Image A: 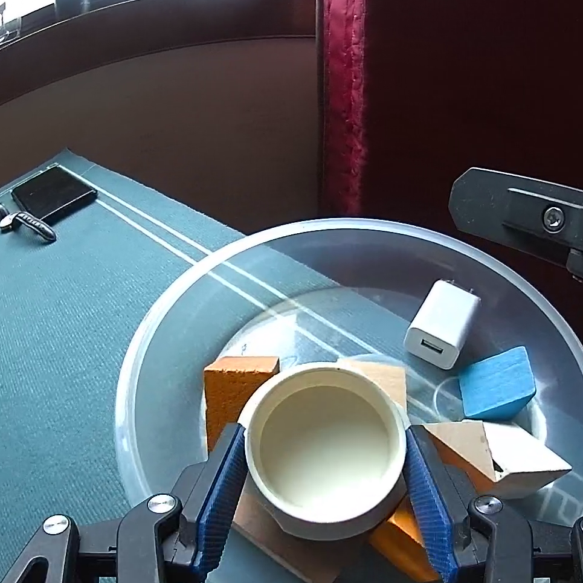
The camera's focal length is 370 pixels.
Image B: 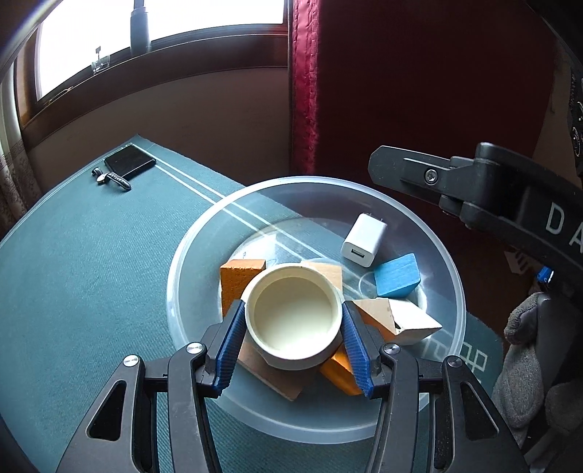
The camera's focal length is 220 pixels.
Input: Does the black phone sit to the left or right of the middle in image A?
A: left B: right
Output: A: left
